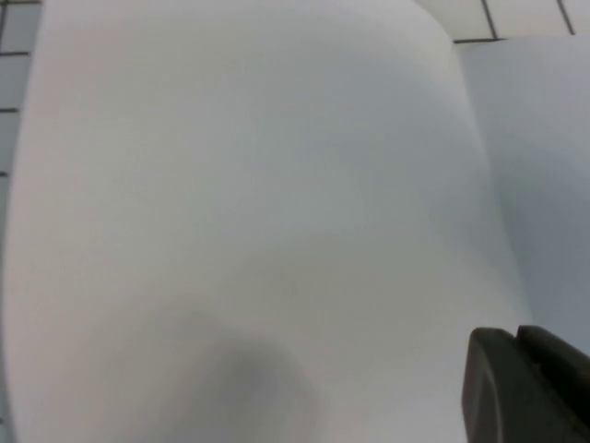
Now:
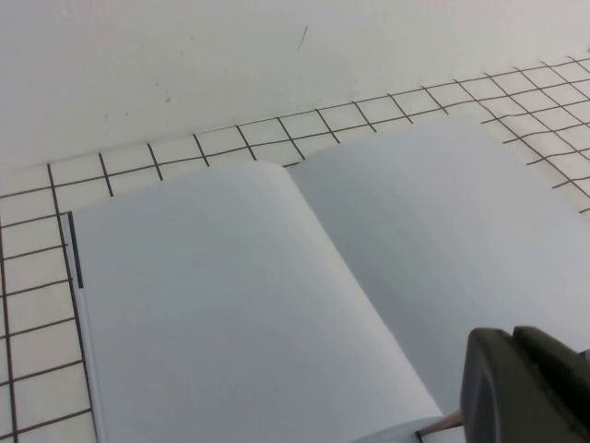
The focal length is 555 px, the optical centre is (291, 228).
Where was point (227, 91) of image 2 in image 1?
out of view
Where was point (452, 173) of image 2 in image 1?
out of view
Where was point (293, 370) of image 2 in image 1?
out of view
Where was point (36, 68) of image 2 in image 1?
out of view
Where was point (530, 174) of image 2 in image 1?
out of view
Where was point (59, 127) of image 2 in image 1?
out of view
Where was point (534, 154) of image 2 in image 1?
out of view
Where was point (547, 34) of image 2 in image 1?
out of view
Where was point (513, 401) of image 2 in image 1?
on the gripper
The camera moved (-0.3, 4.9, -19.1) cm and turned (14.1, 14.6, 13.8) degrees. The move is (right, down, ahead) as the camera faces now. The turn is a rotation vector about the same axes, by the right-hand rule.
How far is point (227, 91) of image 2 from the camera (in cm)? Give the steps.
In image 1: out of view, so can't triangulate
Depth ≈ 57.9 cm
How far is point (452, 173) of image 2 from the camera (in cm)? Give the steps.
In image 1: out of view, so can't triangulate
Depth ≈ 56.7 cm
